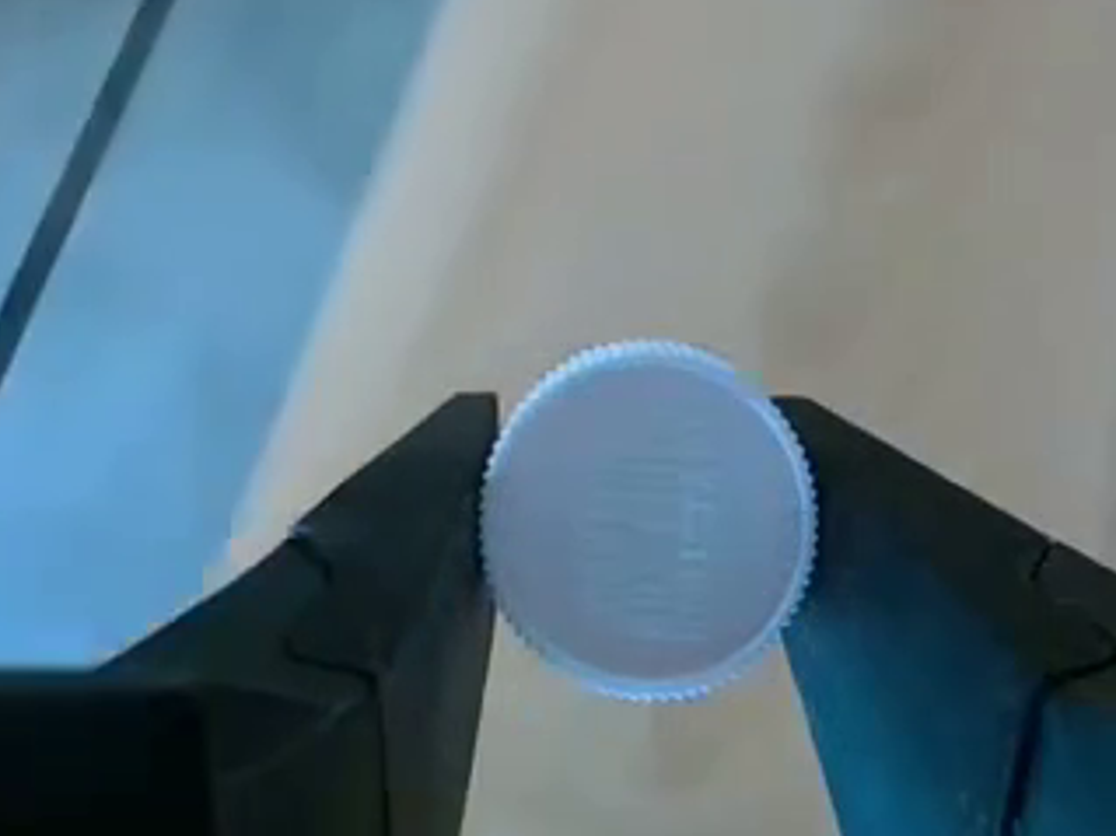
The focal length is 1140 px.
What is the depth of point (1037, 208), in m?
0.24
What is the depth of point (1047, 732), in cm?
5.8
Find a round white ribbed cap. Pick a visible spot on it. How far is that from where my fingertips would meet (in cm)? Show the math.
Where the fingertips would meet: at (651, 453), depth ≈ 11.0 cm
Round white ribbed cap: at (652, 512), depth ≈ 8.2 cm
Ahead = object depth - fingertip depth = 8.2 - 11.0 = -2.8 cm
Right of the fingertips ≈ -0.2 cm
Down from the fingertips ≈ 0.0 cm
Total distance = sqrt(ahead^2 + right^2 + down^2) = sqrt((-2.8)^2 + (-0.2)^2 + 0.0^2) = 2.8 cm
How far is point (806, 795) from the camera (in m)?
0.21
